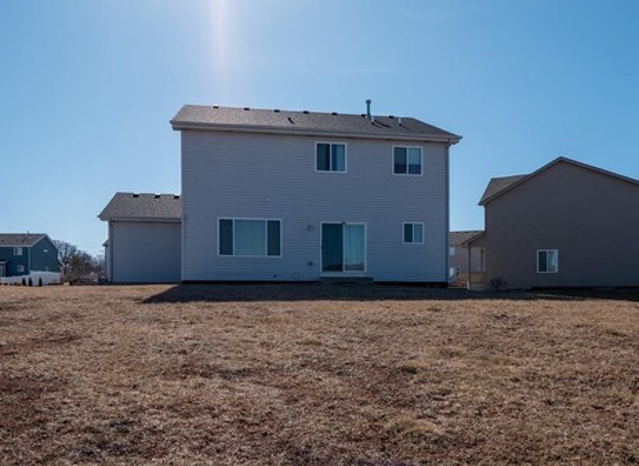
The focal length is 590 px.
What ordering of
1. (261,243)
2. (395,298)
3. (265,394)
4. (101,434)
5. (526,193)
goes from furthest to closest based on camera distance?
(526,193) → (261,243) → (395,298) → (265,394) → (101,434)

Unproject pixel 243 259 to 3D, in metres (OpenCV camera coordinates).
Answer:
(-2.28, 0.81, 17.84)

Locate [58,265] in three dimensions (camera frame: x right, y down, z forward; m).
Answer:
(-27.96, 3.49, 64.23)

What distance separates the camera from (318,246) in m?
18.3

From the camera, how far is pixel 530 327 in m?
8.05

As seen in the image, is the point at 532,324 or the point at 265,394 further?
the point at 532,324

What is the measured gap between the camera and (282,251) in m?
18.0

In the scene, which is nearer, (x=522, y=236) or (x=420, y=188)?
(x=420, y=188)

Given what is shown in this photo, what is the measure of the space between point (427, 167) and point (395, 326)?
11.5 metres

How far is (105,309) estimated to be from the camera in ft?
31.9

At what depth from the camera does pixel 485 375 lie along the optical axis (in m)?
5.48

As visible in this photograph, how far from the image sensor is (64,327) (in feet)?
25.8

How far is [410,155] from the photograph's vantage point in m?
18.9

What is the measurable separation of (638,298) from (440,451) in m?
13.7

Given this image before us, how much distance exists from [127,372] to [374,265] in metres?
13.6

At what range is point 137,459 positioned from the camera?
3.64 meters

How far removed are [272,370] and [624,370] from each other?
3.43 metres

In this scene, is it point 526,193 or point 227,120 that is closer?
point 227,120

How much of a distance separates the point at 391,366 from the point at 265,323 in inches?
116

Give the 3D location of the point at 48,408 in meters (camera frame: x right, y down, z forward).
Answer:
(-2.00, 1.31, 4.43)

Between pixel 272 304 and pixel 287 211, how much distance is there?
24.4 ft

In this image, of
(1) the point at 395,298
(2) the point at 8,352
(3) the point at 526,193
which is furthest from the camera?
(3) the point at 526,193

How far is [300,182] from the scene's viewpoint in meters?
18.2
